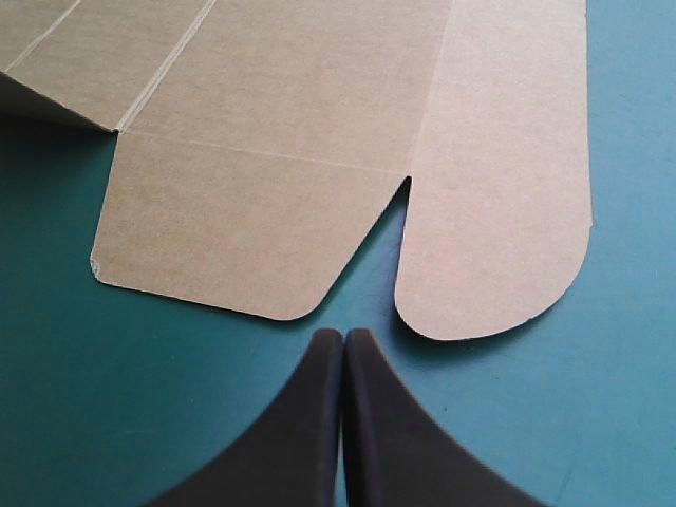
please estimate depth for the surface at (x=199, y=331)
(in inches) 9.8 inches
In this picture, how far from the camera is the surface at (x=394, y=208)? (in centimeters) 29.2 centimeters
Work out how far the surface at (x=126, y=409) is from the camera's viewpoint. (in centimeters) 22.8 centimeters
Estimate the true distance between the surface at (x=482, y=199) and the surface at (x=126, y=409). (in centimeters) 20.8 centimeters
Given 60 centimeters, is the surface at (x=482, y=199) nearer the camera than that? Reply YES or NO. YES
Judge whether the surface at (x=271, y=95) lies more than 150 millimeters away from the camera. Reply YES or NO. YES
